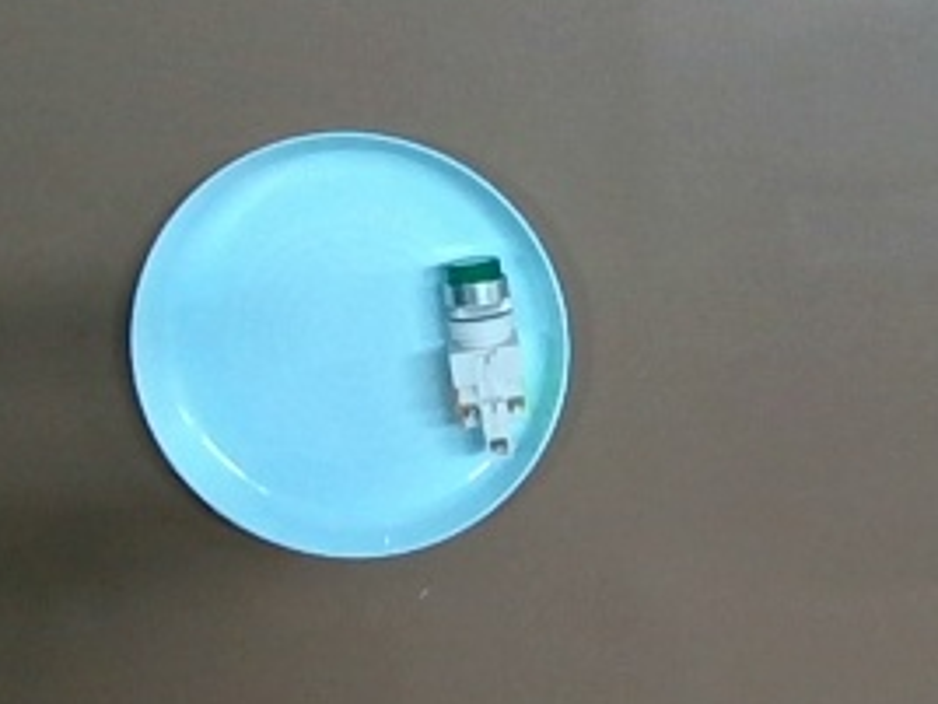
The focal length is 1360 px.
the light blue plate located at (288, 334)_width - 186 mm.
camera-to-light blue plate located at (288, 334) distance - 585 mm.
